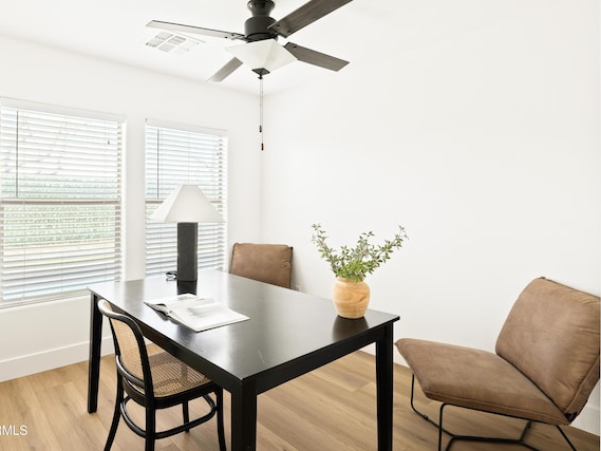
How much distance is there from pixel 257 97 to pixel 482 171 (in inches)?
106

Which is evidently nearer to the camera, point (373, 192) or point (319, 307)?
point (319, 307)

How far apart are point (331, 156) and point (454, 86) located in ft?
4.17

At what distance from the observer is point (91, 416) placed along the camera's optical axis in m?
2.31

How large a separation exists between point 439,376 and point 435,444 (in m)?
0.48

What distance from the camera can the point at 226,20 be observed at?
247 centimetres

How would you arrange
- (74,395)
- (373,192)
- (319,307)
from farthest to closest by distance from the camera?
1. (373,192)
2. (74,395)
3. (319,307)

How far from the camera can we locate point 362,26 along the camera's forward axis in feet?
8.57

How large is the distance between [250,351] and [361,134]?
2.52 meters

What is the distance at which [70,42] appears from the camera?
2820 millimetres

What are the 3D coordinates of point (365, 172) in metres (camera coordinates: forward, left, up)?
(3.40, -0.59, 0.48)

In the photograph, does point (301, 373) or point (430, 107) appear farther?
point (430, 107)

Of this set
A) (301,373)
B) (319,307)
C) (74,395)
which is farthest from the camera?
(74,395)

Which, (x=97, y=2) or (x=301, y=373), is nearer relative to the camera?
(x=301, y=373)

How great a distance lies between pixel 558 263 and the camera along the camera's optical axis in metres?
2.38

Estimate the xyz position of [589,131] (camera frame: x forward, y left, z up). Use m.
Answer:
(2.24, -1.69, 0.55)

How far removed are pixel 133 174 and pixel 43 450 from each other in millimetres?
2218

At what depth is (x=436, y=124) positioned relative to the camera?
115 inches

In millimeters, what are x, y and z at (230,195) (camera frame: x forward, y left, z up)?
(4189, 789, 335)

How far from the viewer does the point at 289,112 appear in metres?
4.10

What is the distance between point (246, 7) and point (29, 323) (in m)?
2.85

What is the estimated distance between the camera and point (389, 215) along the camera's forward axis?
323 cm

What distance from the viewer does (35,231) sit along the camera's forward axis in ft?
9.55
